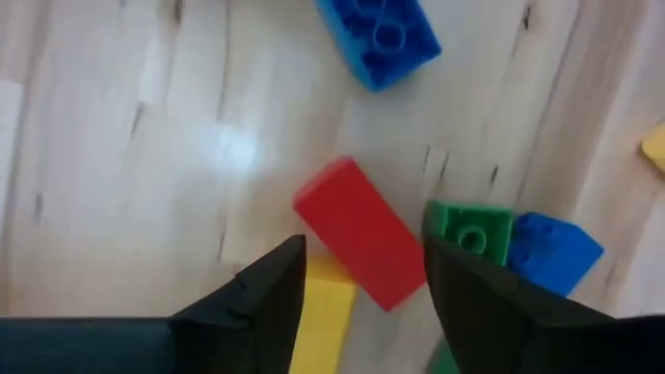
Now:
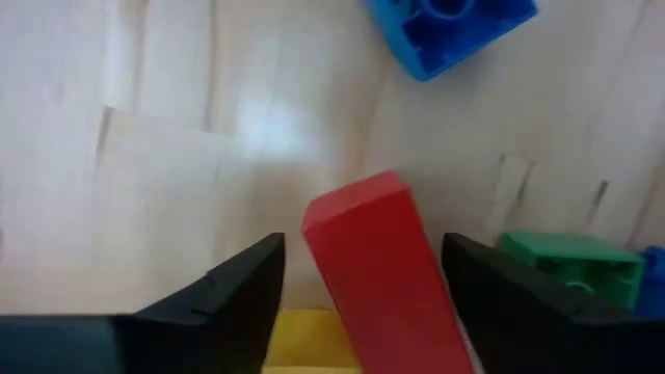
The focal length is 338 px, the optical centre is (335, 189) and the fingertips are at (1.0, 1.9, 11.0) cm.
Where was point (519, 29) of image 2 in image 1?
[432, 63]
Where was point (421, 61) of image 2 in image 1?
[372, 79]
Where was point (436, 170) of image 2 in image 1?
[384, 155]
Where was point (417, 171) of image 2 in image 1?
[371, 155]
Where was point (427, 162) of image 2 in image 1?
[378, 149]
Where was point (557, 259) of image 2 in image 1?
[461, 211]
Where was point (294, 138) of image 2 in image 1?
[284, 131]
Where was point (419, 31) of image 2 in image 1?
[370, 59]
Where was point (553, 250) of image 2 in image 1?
[460, 206]
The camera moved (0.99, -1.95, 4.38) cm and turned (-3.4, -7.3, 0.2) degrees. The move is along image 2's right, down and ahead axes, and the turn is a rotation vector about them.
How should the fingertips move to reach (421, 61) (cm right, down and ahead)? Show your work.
Match in image 1: (372, 79)
Lens distortion: small
With the camera's turn undone = (372, 79) rotated by (3.4, 7.3, -0.2) degrees = (417, 53)
Parallax in y = 53 - 61 = -8 px, too small to triangulate
Depth by eye ~ 9.1 cm
Right of the camera = (x - centre x) * depth / focal length = (421 - 335) * 9.1 / 338 = 2.3 cm
Down from the camera = (y - centre y) * depth / focal length = (61 - 189) * 9.1 / 338 = -3.4 cm
Offset = (right, down, depth) - fingertips = (2.3, -3.4, 9.1) - (1.0, 1.9, 11.0) = (1.3, -5.3, -1.9) cm
Between the fingers? no
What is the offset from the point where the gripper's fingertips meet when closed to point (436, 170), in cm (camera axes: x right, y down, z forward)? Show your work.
Match in image 1: (384, 155)
Lens distortion: small
With the camera's turn undone = (384, 155) rotated by (3.4, 7.3, -0.2) degrees = (429, 133)
Parallax in y = 133 - 170 = -37 px
Pixels from centre = 133 - 189 = -56 px
Depth = (focal length * move down - pixels from centre * move ahead) / parallax = (338 * (-1.95) - (-56) * 4.38) / (-37) = (-659.1 - (-245.28)) / (-37) = -413.82 / (-37) = 11.2 cm
Right of the camera = (x - centre x) * depth / focal length = (436 - 335) * 11.2 / 338 = 3.3 cm
Down from the camera = (y - centre y) * depth / focal length = (170 - 189) * 11.2 / 338 = -0.6 cm
Offset = (right, down, depth) - fingertips = (3.3, -0.6, 11.2) - (1.0, 1.9, 11.0) = (2.3, -2.5, 0.2) cm
Between the fingers? no
